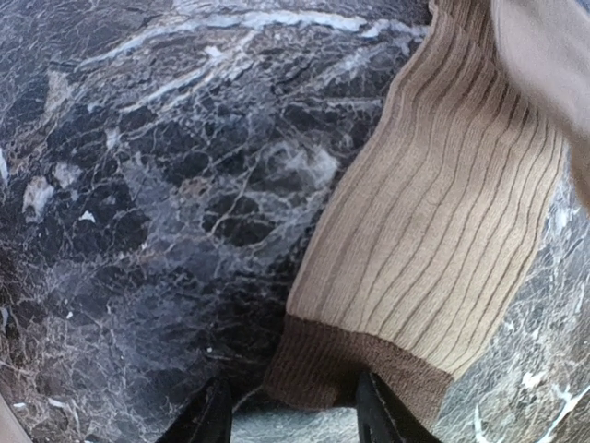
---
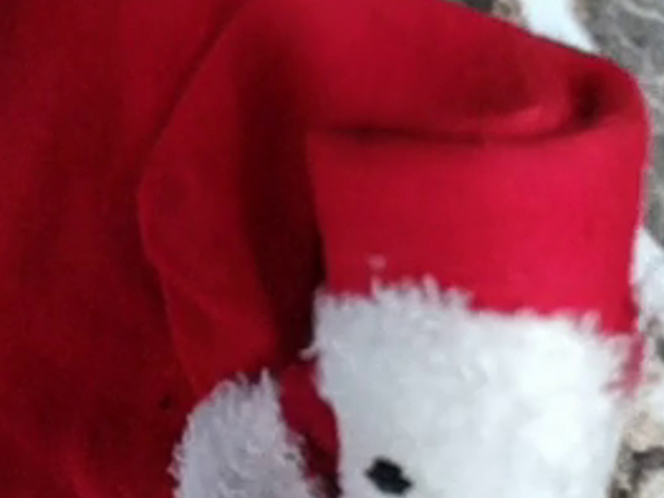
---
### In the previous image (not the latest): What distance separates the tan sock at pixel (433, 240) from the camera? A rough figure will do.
9 cm

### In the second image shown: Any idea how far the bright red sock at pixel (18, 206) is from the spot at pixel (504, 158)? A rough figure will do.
6 cm

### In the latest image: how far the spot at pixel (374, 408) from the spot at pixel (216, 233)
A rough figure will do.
3 cm

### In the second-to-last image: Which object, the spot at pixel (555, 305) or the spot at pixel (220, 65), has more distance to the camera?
the spot at pixel (555, 305)

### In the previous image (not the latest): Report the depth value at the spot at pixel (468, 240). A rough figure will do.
9 cm

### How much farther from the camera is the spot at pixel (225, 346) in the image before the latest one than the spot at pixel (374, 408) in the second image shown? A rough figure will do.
3 cm

